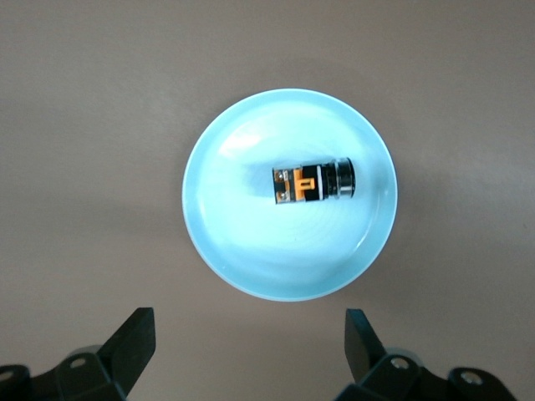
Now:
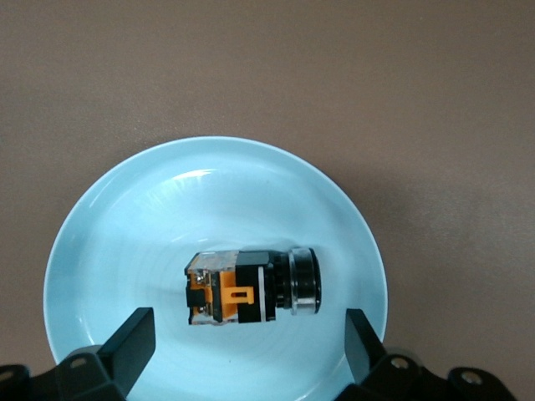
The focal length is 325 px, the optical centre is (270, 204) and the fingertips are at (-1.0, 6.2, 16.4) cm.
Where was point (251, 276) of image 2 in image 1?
[313, 172]
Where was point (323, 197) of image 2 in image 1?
[354, 125]
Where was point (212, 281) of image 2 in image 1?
[289, 176]
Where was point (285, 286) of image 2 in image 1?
[333, 179]
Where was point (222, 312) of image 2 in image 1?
[296, 195]
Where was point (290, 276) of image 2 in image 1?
[336, 174]
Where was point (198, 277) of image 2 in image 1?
[280, 175]
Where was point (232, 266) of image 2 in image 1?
[300, 167]
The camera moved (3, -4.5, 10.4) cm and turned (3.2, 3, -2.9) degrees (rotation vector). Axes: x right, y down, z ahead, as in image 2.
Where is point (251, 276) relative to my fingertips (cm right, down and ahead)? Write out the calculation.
In image 1: (313, 172)
Lens distortion: small
Corrected for the turn = (313, 172) rotated by (-3.2, -3, 2.9) degrees = (297, 192)
Parallax in y = 192 − 276 = -84 px
Pixels from centre = 192 − 204 = -12 px
Depth = (focal length × move down − pixels from centre × move ahead) ÷ parallax = (325 × (-4.5) − (-12) × 10.4) ÷ (-84) = (-1462.5 − (-124.8)) ÷ (-84) = -1337.7 ÷ (-84) = 15.9 cm
Right of the camera = (x − centre x) × depth ÷ focal length = (251 − 270) × 15.9 ÷ 325 = -0.9 cm
Down from the camera = (y − centre y) × depth ÷ focal length = (276 − 204) × 15.9 ÷ 325 = 3.5 cm
Offset = (right, down, depth) − fingertips = (-0.9, 3.5, 15.9) − (-1.0, 6.2, 16.4) = (0.1, -2.7, -0.5) cm
Between the fingers? no
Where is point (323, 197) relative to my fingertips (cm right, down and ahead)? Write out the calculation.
In image 1: (354, 125)
Lens distortion: small
Corrected for the turn = (354, 125) rotated by (-3.2, -3, 2.9) degrees = (339, 149)
Parallax in y = 149 − 197 = -48 px
Pixels from centre = 149 − 204 = -55 px
Depth = (focal length × move down − pixels from centre × move ahead) ÷ parallax = (325 × (-4.5) − (-55) × 10.4) ÷ (-48) = (-1462.5 − (-572)) ÷ (-48) = -890.5 ÷ (-48) = 18.6 cm
Right of the camera = (x − centre x) × depth ÷ focal length = (323 − 270) × 18.6 ÷ 325 = 3.0 cm
Down from the camera = (y − centre y) × depth ÷ focal length = (197 − 204) × 18.6 ÷ 325 = -0.4 cm
Offset = (right, down, depth) − fingertips = (3.0, -0.4, 18.6) − (-1.0, 6.2, 16.4) = (4.0, -6.6, 2.2) cm
Between the fingers? no
